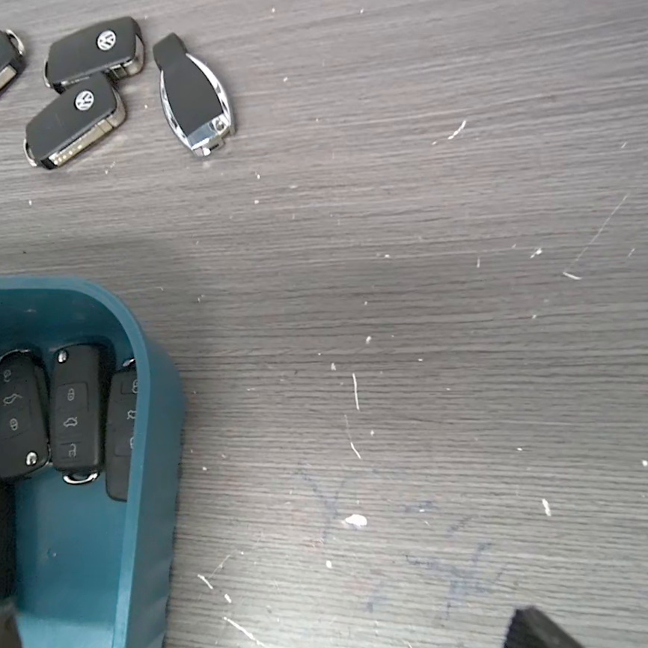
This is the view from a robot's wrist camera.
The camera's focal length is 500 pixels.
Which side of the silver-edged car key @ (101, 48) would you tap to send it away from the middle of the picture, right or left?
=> Right.
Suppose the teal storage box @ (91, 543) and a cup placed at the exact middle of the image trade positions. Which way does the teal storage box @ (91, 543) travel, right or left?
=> Right.
